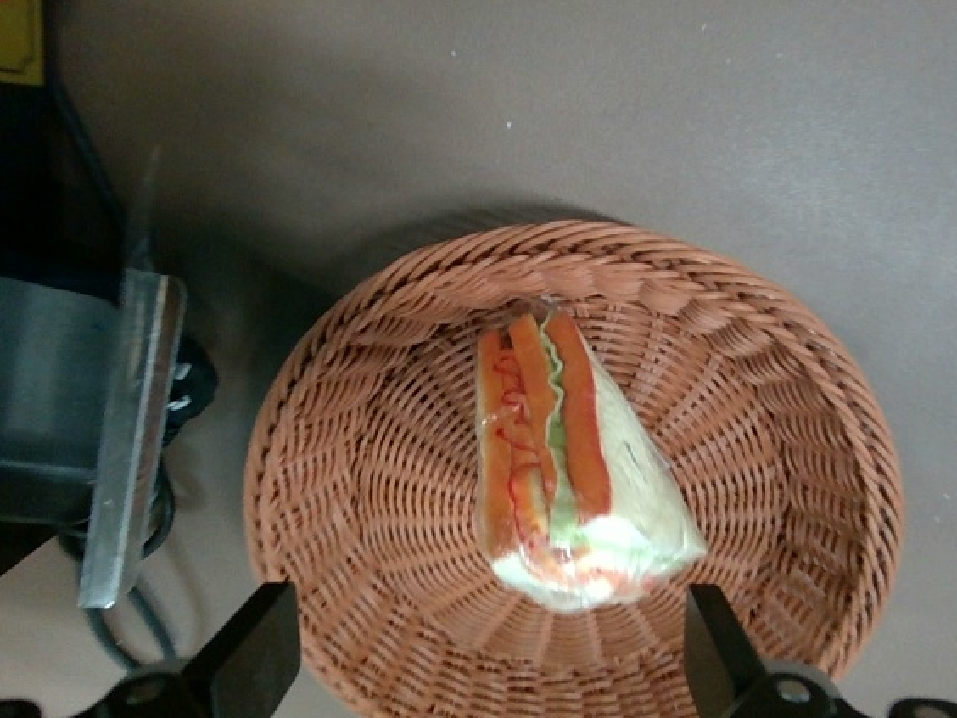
Estimate the distance from the fingertips to the round reddish-brown wicker basket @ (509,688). In centimeters, please. A rough figure will do. Just the number.
24
